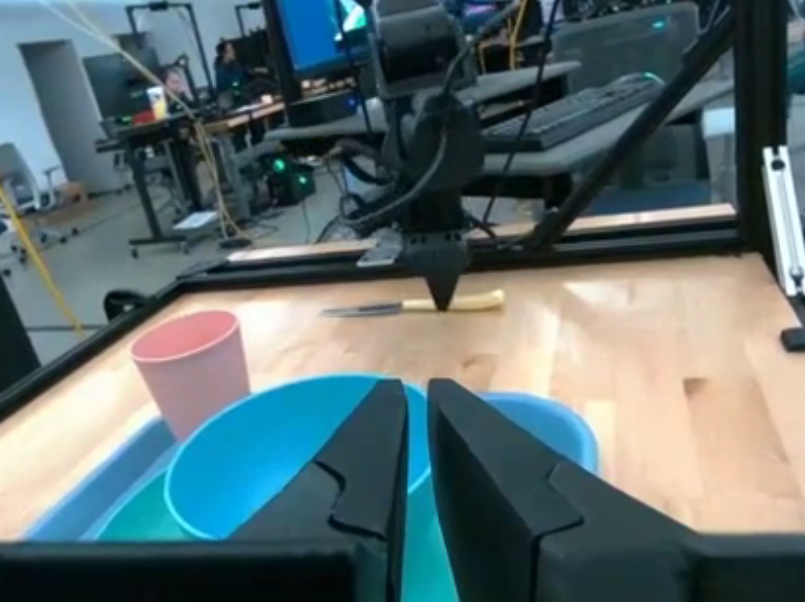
Q1. In the gripper frame, what is the left/right and up/down move toward the bowl seen at (242, 456)? Give it in m. Round it.
A1. 0.08 to the left, then 0.17 down

Q2. Moving forward 0.15 meters along where it's aimed, does the hand stay short of the bowl seen at (242, 456)? True or false?
A2. true

Q3. Find the depth of the cup seen at (213, 382). Give it in m. Round it. Digits only.
A3. 0.44

Q4. How far left or right of the fingertips is the cup seen at (213, 382)? Give it in m. Round it.
A4. 0.11 to the left

